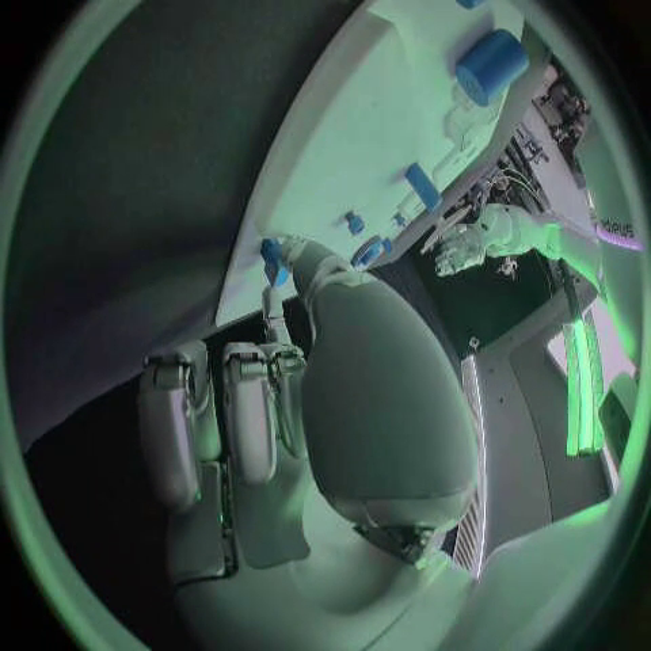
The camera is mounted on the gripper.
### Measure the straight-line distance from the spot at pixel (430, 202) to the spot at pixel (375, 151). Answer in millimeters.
approx. 72 millimeters

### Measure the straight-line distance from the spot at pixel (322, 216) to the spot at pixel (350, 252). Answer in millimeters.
approx. 158 millimeters

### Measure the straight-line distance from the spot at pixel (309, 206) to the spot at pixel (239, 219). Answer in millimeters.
approx. 44 millimeters

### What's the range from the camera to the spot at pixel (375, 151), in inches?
approx. 3.6 inches

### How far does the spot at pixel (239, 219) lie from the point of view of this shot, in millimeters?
approx. 98 millimeters

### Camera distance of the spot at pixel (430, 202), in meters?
approx. 0.128 meters

